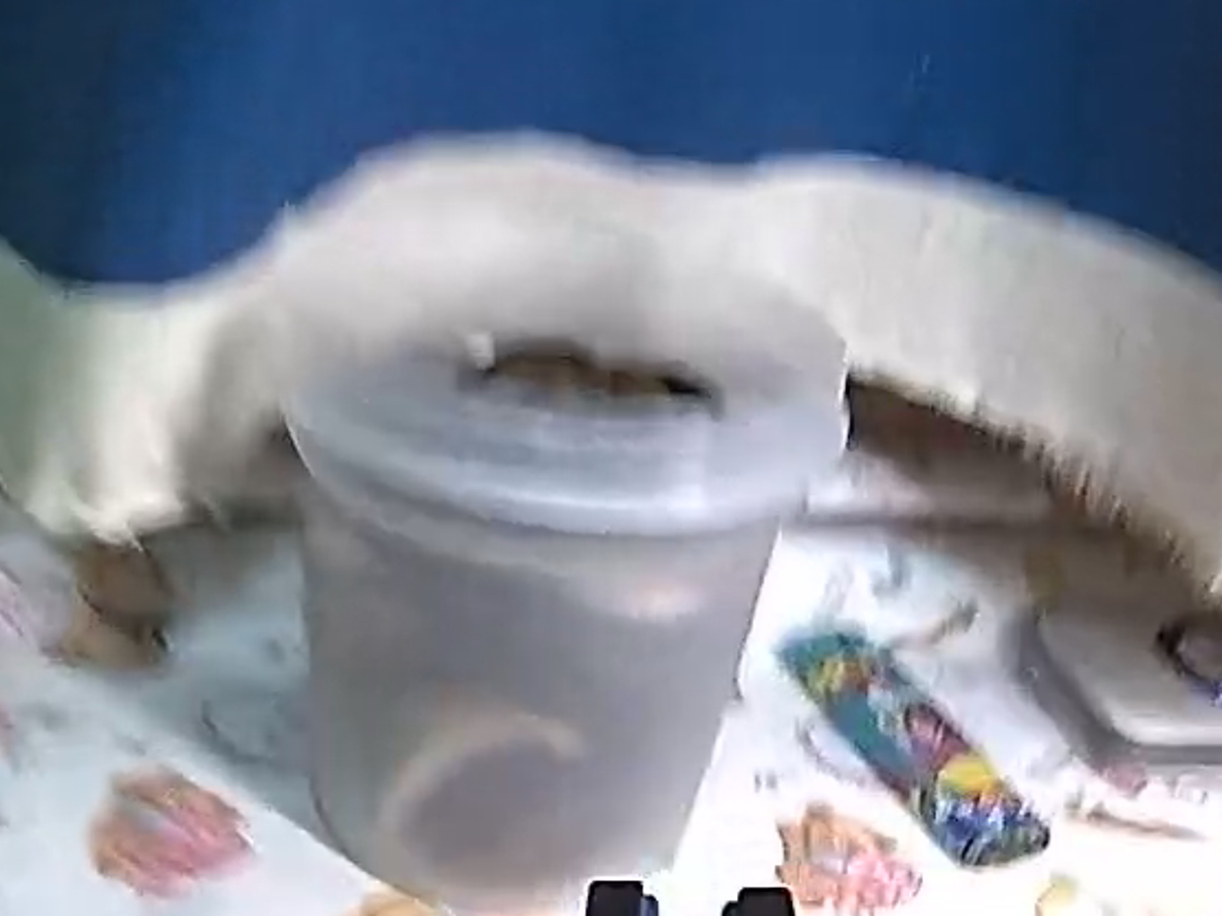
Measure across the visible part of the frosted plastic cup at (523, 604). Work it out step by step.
Actual size ~ 7.7 cm
Edge pixels: (304, 619), (763, 589)
Size in the image = sqrt((763 - 304)**2 + (619 - 589)**2) = 460 px
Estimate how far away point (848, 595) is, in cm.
33.2
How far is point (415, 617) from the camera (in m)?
0.209
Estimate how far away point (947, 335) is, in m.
0.283
